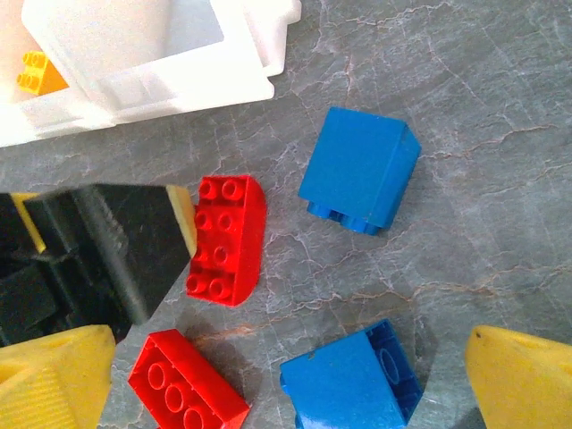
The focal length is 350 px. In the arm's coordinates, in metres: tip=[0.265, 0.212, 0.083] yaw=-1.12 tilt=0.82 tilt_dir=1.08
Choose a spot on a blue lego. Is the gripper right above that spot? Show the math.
Blue lego: at (366, 154)
Where the gripper would land: (374, 316)
Offset right in the image ≈ 0.011 m, ignoring height (the point only appears left of the landing spot because of the viewpoint)
Offset up in the image ≈ 0.061 m
Image right, in the arm's axes = (cos(yaw), sin(yaw)) = (cos(-1.12), sin(-1.12)) = (0.436, -0.900)
Image up, in the arm's axes = (-sin(yaw), cos(yaw)) = (0.900, 0.436)
Move = offset right × image right + offset up × image up = 0.011 × (0.436, -0.900) + 0.061 × (0.900, 0.436) = (0.060, 0.017) m
Target = tip + move = (0.265, 0.212) + (0.060, 0.017) = (0.325, 0.229) m
Length of the move = √(0.060² + 0.017²) = 0.062 m
Lined up (within 0.02 m)? 0.062 ≥ 0.02, so no
